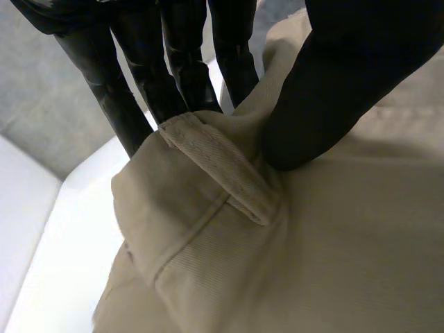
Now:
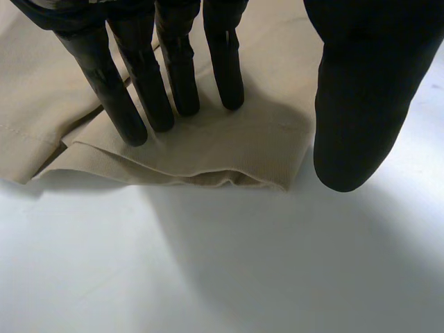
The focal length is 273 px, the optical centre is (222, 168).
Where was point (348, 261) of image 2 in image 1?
out of view
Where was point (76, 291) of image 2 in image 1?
out of view
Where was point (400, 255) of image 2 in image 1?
out of view
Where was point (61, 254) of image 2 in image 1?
out of view
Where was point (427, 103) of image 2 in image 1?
out of view
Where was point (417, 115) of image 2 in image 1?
out of view
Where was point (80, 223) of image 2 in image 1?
out of view
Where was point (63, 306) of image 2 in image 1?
out of view
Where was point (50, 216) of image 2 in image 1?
out of view
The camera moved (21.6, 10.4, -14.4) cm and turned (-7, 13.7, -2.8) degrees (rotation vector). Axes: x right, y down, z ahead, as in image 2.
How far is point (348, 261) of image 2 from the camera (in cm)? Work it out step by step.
Match in image 1: out of view, so can't triangulate
Estimated depth: about 17.0 cm
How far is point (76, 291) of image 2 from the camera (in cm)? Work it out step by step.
Match in image 1: out of view, so can't triangulate
Estimated depth: about 17.6 cm
